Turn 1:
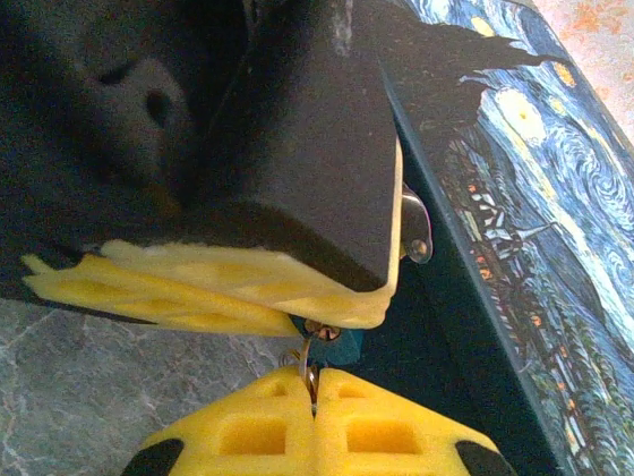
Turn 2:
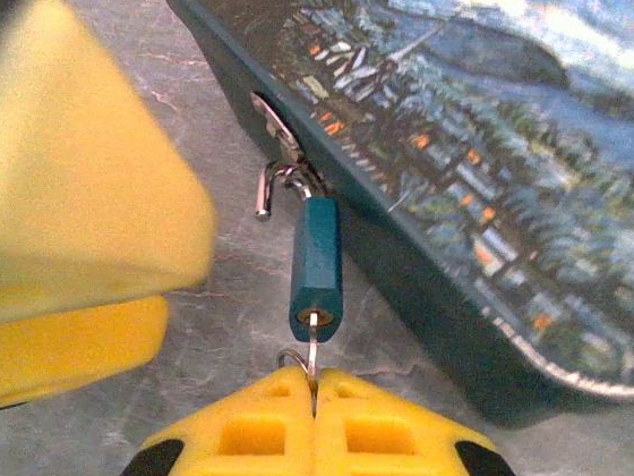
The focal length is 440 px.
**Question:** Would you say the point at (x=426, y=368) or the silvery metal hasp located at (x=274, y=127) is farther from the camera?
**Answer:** the point at (x=426, y=368)

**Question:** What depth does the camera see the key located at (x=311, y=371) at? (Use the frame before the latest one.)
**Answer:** 8.9cm

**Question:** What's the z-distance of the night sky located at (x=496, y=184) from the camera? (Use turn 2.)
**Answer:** 7.5cm

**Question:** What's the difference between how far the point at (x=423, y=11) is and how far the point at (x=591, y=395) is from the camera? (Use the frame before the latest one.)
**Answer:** 3.8cm

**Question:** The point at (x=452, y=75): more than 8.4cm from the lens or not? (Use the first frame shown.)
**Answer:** yes

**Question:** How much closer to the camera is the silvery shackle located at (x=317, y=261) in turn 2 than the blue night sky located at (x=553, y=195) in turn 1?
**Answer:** 4.1cm

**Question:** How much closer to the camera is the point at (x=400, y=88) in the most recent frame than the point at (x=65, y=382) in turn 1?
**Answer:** 2.8cm

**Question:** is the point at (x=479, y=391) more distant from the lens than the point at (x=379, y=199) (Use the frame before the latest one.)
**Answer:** yes

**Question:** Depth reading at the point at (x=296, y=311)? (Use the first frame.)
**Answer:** 7.5cm

